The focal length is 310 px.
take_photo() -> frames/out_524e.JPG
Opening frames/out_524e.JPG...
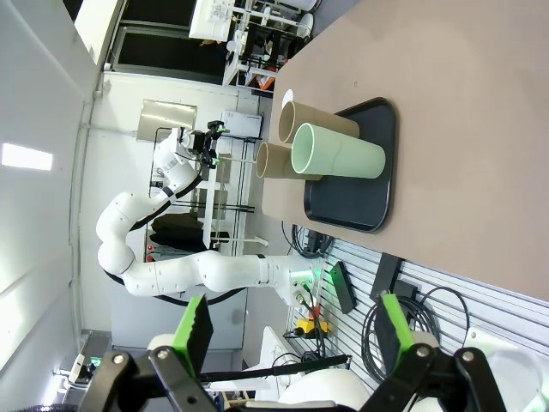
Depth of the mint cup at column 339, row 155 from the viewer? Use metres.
0.50
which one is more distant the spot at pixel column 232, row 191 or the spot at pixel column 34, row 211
spot at pixel column 232, row 191
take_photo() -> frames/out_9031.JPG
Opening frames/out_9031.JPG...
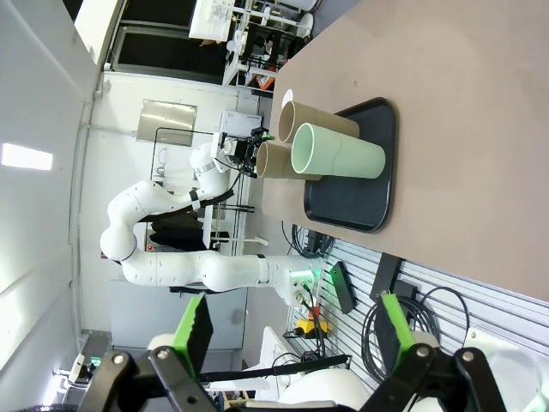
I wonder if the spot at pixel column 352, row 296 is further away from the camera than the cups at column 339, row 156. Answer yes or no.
Yes
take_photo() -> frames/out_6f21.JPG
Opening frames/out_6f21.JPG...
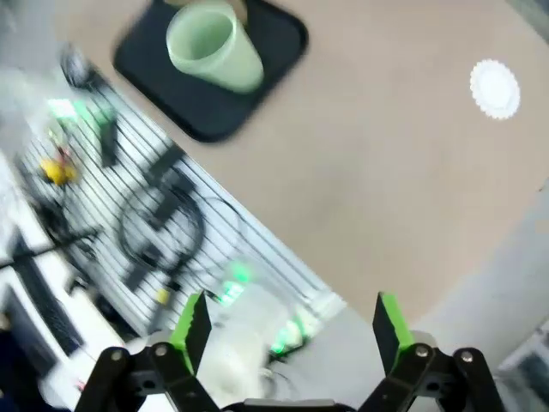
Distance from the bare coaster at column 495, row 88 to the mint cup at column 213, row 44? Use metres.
0.44
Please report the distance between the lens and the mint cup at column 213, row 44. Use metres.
0.38
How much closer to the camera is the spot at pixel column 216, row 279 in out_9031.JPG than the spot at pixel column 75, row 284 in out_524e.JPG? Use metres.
2.74
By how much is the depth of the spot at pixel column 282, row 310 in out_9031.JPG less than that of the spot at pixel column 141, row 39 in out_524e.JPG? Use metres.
0.81
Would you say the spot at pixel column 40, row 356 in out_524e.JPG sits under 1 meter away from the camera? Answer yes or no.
No
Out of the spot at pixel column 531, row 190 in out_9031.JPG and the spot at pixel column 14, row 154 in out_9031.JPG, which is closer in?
spot at pixel column 531, row 190 in out_9031.JPG
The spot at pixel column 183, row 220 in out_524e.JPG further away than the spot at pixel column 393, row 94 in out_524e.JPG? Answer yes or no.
Yes
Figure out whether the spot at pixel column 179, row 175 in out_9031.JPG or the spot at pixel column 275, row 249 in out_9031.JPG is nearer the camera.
spot at pixel column 275, row 249 in out_9031.JPG
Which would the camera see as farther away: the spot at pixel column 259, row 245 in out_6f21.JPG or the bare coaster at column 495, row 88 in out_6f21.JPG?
spot at pixel column 259, row 245 in out_6f21.JPG
